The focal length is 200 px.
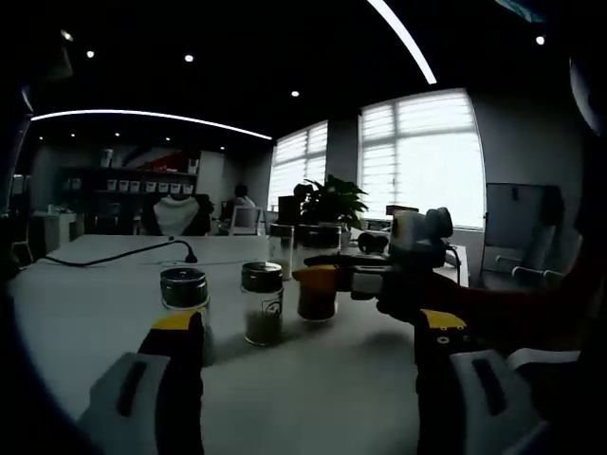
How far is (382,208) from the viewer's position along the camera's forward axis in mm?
2446

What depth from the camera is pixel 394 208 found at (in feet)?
5.58

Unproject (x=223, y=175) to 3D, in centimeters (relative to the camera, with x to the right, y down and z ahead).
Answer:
(-232.8, -136.1, 485.9)

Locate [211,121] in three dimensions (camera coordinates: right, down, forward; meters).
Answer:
(-1.836, -1.938, 2.983)

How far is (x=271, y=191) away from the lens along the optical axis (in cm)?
432.3

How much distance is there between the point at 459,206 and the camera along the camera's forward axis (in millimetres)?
1716

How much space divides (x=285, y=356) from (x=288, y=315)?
0.320 feet

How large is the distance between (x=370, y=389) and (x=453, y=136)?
8.389 ft

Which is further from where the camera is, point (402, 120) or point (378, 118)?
point (378, 118)

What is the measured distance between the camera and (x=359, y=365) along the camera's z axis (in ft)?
0.53

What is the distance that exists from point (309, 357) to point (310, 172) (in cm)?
346.0

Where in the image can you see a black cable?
(115, 257)

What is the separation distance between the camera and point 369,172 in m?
2.60

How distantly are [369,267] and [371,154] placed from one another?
106.70 inches

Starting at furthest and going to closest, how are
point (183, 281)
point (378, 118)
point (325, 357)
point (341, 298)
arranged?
point (378, 118) → point (341, 298) → point (325, 357) → point (183, 281)

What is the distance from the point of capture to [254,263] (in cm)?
21.0

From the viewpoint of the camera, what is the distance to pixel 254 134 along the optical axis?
3.65 metres

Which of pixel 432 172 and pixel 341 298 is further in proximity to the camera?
pixel 432 172
